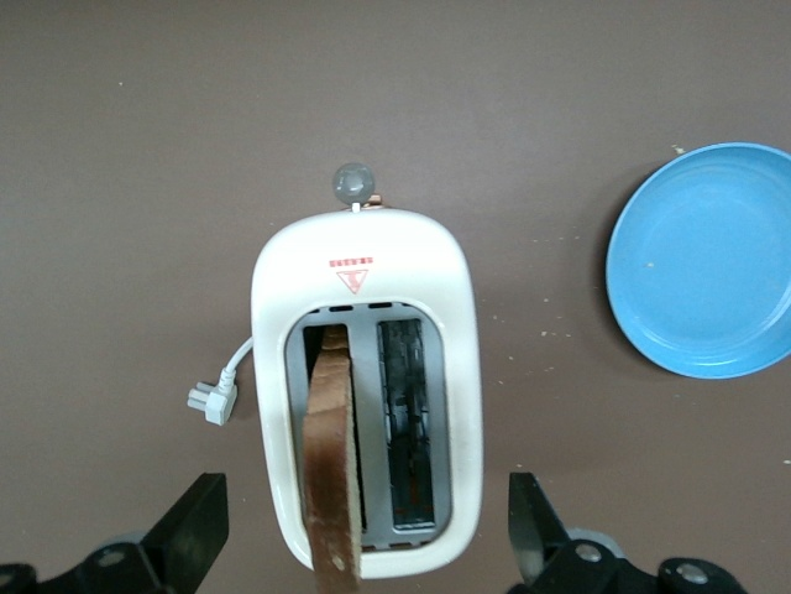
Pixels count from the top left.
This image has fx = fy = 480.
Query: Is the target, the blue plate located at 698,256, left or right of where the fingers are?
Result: right
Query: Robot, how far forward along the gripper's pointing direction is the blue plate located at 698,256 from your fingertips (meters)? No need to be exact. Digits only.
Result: 0.26
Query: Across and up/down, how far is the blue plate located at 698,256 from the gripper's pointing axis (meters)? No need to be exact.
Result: right by 0.27, then up by 0.08
